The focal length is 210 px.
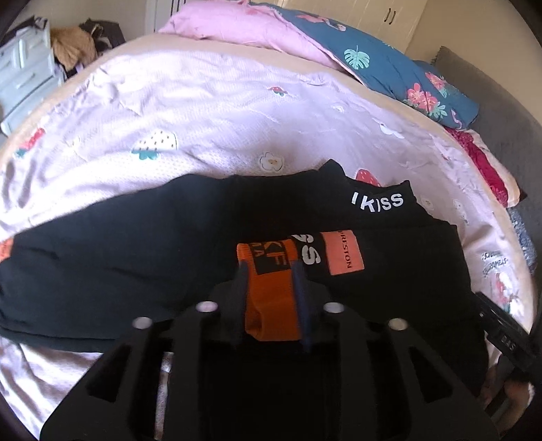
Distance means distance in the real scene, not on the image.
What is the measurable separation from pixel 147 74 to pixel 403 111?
2.859 ft

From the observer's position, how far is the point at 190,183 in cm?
19.2

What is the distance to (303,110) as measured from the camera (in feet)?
1.18

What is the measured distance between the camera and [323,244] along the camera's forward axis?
19.9 centimetres

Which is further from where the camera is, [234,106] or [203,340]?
[234,106]

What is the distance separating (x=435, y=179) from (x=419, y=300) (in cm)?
33.2

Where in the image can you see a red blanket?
[485,161]

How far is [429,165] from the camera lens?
395 millimetres

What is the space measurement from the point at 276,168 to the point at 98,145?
0.812 ft

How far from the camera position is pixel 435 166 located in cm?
40.3

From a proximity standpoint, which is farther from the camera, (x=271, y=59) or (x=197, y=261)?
(x=271, y=59)

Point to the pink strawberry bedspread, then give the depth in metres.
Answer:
(166, 99), 0.290 metres

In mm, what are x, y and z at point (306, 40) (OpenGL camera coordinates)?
(157, 773, -668)

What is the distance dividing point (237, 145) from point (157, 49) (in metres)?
0.70

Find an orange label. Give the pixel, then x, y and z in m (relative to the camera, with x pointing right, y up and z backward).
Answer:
[343, 253], at (0.071, -0.033, -0.203)

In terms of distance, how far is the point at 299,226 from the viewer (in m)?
0.21

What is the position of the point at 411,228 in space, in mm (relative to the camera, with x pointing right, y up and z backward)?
(194, -12, -250)

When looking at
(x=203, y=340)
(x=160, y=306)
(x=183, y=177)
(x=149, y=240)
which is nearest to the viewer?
(x=203, y=340)

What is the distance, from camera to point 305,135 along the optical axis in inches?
12.49

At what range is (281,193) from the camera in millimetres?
226
